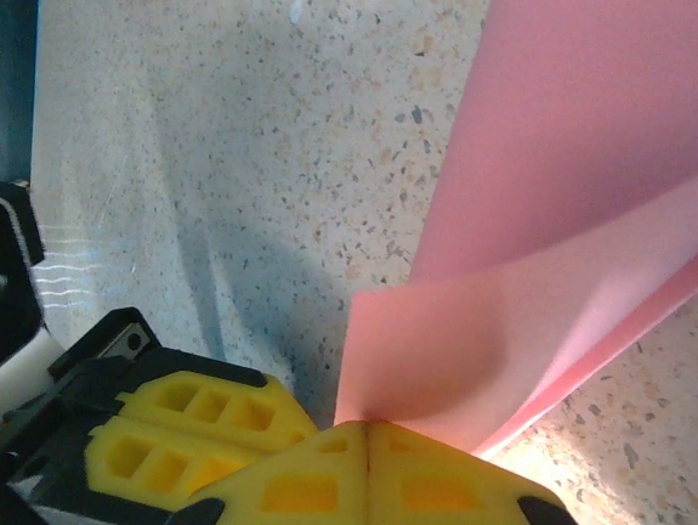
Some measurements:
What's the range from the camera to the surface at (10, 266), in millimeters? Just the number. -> 117
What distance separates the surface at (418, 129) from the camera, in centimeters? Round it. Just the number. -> 13
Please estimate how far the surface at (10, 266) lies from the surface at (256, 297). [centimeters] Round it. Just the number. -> 8
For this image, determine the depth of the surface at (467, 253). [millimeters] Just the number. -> 111
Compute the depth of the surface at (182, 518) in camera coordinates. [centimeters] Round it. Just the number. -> 6
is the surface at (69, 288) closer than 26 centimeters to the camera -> no
